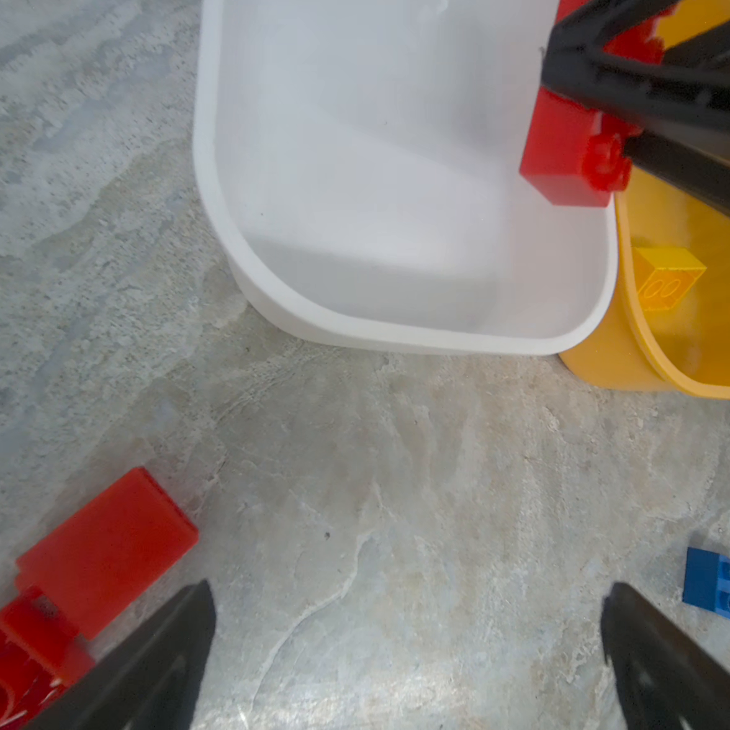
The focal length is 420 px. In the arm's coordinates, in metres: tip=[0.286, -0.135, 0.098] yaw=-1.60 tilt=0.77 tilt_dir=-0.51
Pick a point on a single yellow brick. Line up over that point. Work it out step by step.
Single yellow brick: pixel (665, 284)
Going straight down, the gripper lands at: (314, 542)
Offset right in the image ~ 0.197 m
Offset up in the image ~ 0.125 m
Image right, in the arm's axes = (cos(yaw), sin(yaw)) = (cos(-1.60), sin(-1.60)) = (-0.029, -1.000)
Image up, in the arm's axes = (-sin(yaw), cos(yaw)) = (1.000, -0.029)
Move = offset right * image right + offset up * image up = 0.197 * (-0.029, -1.000) + 0.125 * (1.000, -0.029) = (0.119, -0.201) m
Goal = tip + move = (0.286, -0.135) + (0.119, -0.201) = (0.405, -0.336) m
Distance to move = sqrt(0.119**2 + (-0.201)**2) = 0.234 m
Lined up before moving (within 0.02 m)? 0.234 >= 0.02, so no
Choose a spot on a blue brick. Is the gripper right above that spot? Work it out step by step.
Blue brick: pixel (722, 588)
Going straight down, the gripper lands at: (314, 542)
Offset right in the image ~ 0.243 m
Offset up in the image ~ -0.042 m
Image right, in the arm's axes = (cos(yaw), sin(yaw)) = (cos(-1.60), sin(-1.60)) = (-0.029, -1.000)
Image up, in the arm's axes = (-sin(yaw), cos(yaw)) = (1.000, -0.029)
Move = offset right * image right + offset up * image up = 0.243 * (-0.029, -1.000) + (-0.042) * (1.000, -0.029) = (-0.049, -0.242) m
Goal = tip + move = (0.286, -0.135) + (-0.049, -0.242) = (0.237, -0.377) m
Distance to move = sqrt((-0.049)**2 + (-0.242)**2) = 0.247 m
Lined up (within 0.02 m)? 0.247 >= 0.02, so no
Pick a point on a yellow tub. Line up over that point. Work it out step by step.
Yellow tub: pixel (722, 345)
Going straight down, the gripper lands at: (314, 542)
Offset right in the image ~ 0.266 m
Offset up in the image ~ 0.099 m
Image right, in the arm's axes = (cos(yaw), sin(yaw)) = (cos(-1.60), sin(-1.60)) = (-0.029, -1.000)
Image up, in the arm's axes = (-sin(yaw), cos(yaw)) = (1.000, -0.029)
Move = offset right * image right + offset up * image up = 0.266 * (-0.029, -1.000) + 0.099 * (1.000, -0.029) = (0.091, -0.269) m
Goal = tip + move = (0.286, -0.135) + (0.091, -0.269) = (0.377, -0.404) m
Distance to move = sqrt(0.091**2 + (-0.269)**2) = 0.284 m
Lined up before moving (within 0.02 m)? 0.284 >= 0.02, so no
